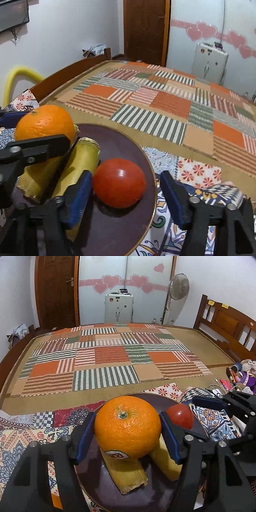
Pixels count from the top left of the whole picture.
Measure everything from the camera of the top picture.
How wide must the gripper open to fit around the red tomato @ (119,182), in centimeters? 4.8 centimeters
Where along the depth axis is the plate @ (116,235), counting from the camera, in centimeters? 10.4 centimeters
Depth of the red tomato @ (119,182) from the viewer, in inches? 4.2 inches
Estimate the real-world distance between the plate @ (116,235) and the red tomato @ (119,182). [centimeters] 5.6 centimeters
